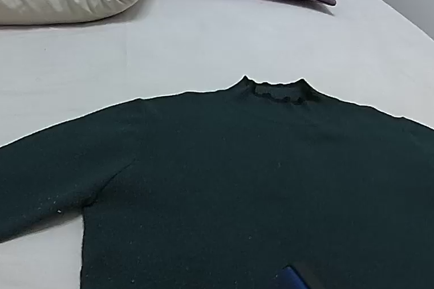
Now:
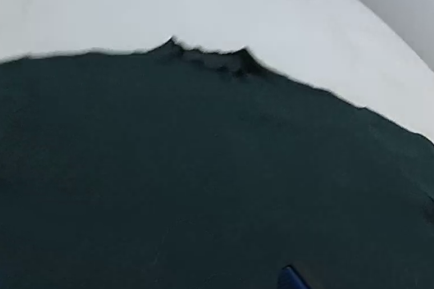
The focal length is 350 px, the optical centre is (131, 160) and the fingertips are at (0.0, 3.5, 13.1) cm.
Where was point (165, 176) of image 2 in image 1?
[252, 181]
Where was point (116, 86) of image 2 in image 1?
[209, 118]
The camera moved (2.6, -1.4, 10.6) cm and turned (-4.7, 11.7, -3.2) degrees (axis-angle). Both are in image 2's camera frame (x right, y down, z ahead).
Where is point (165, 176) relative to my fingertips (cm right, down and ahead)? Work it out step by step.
In image 1: (252, 181)
Lens distortion: too large to triangulate
Depth by eye ≈ 25.3 cm
Right of the camera = (x − centre x) × depth / focal length = (165 − 131) × 25.3 / 350 = 2.5 cm
Down from the camera = (y − centre y) × depth / focal length = (176 − 160) × 25.3 / 350 = 1.2 cm
From the fingertips = (right, down, depth) − fingertips = (2.5, 1.2, 25.3) − (0.0, 3.5, 13.1) = (2.5, -2.3, 12.2) cm
Would the fingertips close on that exact spot? no
